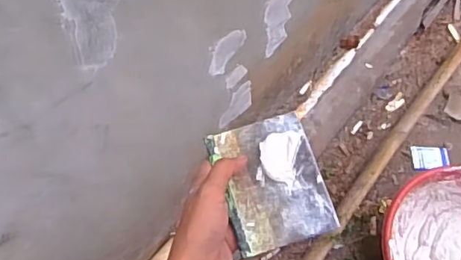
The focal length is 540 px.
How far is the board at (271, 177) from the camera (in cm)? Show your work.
Opposite edges: (253, 122), (292, 244)
Actual span ≈ 11.3 cm
Span in the image = sqrt((292 - 253)^2 + (244 - 122)^2) = 128 px
Distance from the camera = focal length * actual span / span in the image = 540 * 11.3 / 128 = 47.7 cm
